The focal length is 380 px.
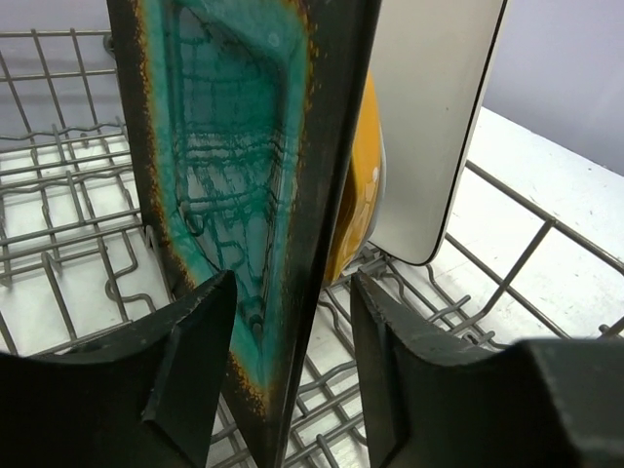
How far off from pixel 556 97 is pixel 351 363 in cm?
53.2

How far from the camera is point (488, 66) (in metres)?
0.193

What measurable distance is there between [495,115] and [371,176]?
50.1 cm

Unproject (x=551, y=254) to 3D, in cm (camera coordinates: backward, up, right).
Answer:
(-33.7, -1.5, 21.9)

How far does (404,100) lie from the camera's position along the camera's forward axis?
24.5 centimetres

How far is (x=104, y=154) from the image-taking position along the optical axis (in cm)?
34.5

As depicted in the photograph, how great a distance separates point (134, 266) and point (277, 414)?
0.562 feet

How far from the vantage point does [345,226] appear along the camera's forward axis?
16.5cm

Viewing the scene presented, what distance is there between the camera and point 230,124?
13.7cm

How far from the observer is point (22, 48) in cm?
32.3

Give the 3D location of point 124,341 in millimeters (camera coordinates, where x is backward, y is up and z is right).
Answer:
(-79, -22, -38)

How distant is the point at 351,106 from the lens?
0.070 meters

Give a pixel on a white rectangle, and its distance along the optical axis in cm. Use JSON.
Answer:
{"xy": [434, 107], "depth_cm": 22.6}

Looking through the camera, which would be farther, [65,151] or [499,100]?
[499,100]

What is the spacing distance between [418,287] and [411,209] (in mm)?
66

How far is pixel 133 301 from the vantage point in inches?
9.70

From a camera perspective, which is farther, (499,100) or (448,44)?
(499,100)

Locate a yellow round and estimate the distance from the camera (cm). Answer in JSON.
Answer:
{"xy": [360, 196], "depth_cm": 15.7}

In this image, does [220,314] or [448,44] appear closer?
[220,314]

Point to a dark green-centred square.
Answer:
[244, 146]
